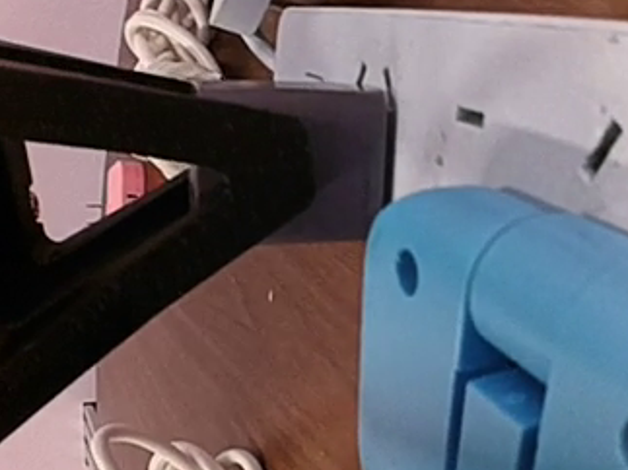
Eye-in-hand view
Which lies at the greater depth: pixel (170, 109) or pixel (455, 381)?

pixel (170, 109)

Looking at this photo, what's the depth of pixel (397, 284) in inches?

3.2

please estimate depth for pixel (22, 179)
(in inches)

5.2

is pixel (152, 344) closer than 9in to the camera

no

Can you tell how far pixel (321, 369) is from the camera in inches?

8.7

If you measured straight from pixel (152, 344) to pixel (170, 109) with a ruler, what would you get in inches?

13.4

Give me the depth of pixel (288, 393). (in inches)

9.6

